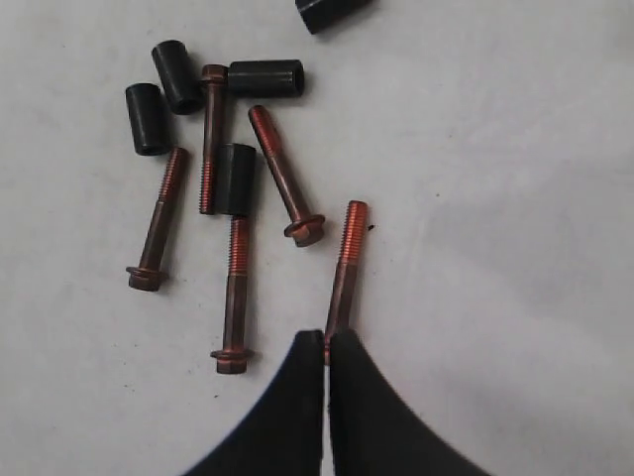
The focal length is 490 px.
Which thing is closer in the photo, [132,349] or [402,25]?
[402,25]

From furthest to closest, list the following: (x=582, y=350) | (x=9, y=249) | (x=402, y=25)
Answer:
(x=9, y=249), (x=402, y=25), (x=582, y=350)

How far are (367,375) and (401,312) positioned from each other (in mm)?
126

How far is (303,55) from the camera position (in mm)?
240

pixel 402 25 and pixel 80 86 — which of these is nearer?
pixel 402 25

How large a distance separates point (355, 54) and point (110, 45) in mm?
139

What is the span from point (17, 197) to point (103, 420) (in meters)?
0.134

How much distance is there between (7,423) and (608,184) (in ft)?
1.066

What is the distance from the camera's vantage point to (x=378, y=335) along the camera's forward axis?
0.220 m

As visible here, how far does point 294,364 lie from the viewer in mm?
98

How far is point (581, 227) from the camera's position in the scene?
0.201 meters

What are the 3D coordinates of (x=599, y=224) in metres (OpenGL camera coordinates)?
(0.112, -0.003, -0.200)

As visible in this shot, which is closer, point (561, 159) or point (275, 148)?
point (561, 159)

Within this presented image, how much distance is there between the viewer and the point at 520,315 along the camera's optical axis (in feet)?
0.672

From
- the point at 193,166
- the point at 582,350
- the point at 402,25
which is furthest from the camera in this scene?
the point at 193,166

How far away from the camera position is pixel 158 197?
256 millimetres

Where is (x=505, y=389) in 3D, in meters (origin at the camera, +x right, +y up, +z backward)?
(0.076, -0.071, -0.204)

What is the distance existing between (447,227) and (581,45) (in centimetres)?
9.4

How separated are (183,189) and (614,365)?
0.686 feet

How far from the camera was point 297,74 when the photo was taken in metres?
0.229

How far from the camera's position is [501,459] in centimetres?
20.3

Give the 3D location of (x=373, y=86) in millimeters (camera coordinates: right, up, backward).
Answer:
(24, 61, -229)

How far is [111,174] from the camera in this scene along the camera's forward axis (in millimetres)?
265
